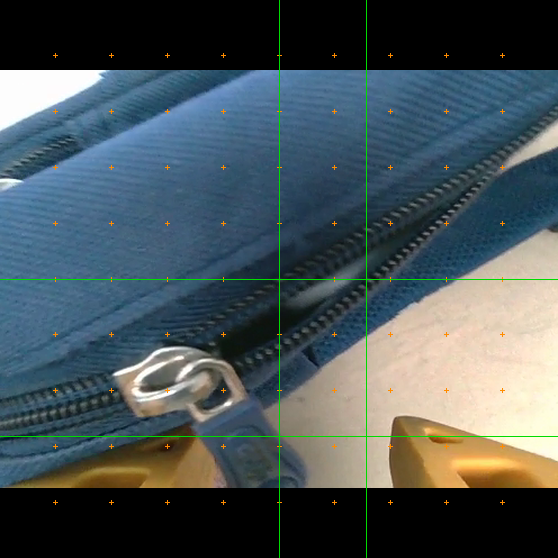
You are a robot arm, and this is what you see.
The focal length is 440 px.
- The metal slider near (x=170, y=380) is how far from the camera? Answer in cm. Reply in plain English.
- The depth is 6.3 cm.
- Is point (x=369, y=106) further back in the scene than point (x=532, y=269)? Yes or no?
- No.
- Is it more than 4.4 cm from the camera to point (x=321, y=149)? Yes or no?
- Yes.
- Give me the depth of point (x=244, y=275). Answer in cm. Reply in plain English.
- 6.3 cm from the camera.
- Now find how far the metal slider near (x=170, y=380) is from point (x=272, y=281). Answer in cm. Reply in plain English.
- ~2.0 cm
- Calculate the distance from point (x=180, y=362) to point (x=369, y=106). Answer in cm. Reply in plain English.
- Approximately 4.5 cm.
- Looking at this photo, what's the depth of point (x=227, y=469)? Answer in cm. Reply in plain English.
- Around 7.1 cm.
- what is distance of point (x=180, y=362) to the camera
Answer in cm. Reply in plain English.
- I'd say 6.3 cm.
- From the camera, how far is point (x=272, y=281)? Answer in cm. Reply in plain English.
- 6.6 cm or so.
